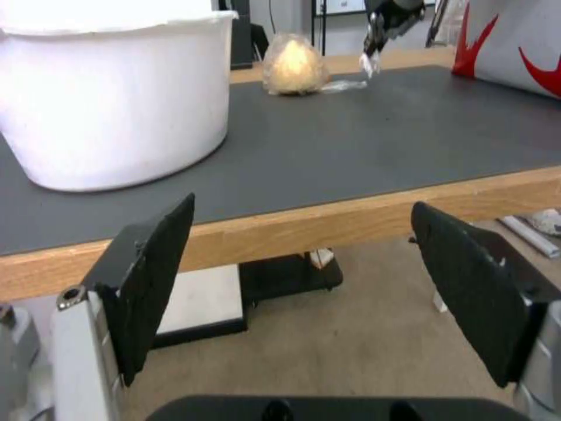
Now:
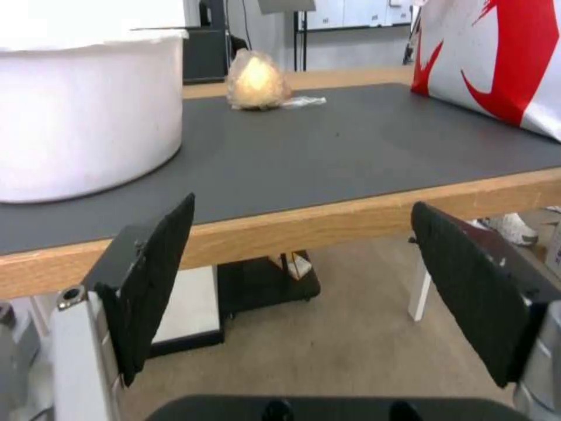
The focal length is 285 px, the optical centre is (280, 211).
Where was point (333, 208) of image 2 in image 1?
[398, 196]
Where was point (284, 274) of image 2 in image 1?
[307, 263]
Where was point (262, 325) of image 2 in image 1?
[284, 314]
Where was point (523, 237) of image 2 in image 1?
[556, 226]
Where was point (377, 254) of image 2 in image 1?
[399, 243]
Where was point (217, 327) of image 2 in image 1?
[240, 316]
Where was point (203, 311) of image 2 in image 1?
[226, 301]
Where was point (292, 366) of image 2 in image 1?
[316, 356]
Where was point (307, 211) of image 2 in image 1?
[371, 200]
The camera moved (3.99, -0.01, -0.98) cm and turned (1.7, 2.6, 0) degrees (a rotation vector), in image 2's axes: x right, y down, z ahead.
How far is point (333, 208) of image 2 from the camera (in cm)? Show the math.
In image 1: (398, 196)
Lens distortion: small
Without the rotation = (398, 196) rotated by (-1.7, -2.6, 0) degrees = (383, 205)
Parallax in x = 383 - 333 = 50 px
Pixels from centre = 383 - 280 = 103 px
Depth = (focal length * move right - pixels from centre * move ahead) / parallax = (285 * 3.99 - 103 * (-0.98)) / 50 = (1137.15 - (-100.94)) / 50 = 1238.09 / 50 = 24.8 cm
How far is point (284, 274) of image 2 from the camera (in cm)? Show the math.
In image 1: (307, 263)
Lens distortion: small, but non-square pixels can throw off triangulation
Depth ~ 128.9 cm
